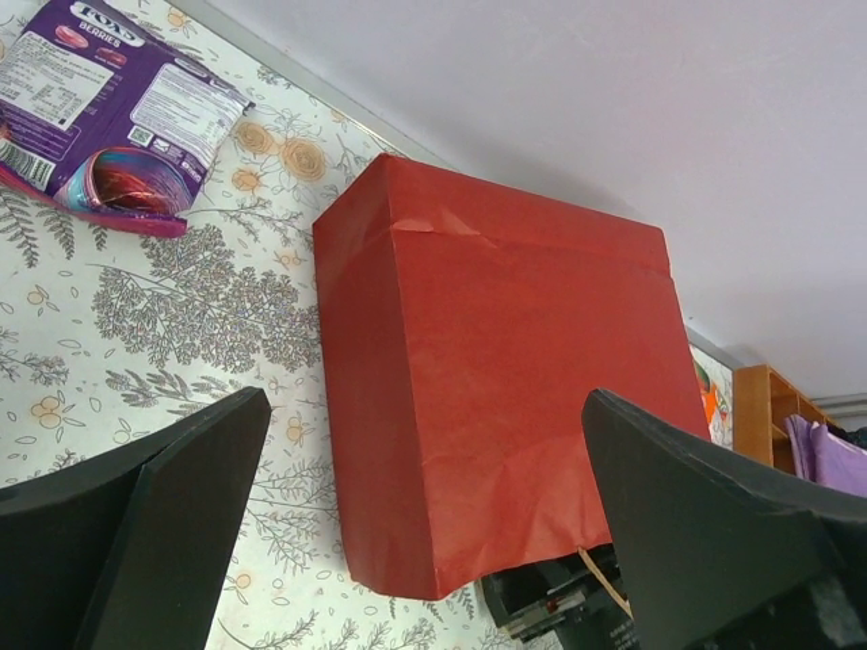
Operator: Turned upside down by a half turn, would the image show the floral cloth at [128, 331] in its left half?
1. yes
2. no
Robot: 2
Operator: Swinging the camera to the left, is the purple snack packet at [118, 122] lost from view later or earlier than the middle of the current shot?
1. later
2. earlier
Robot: 1
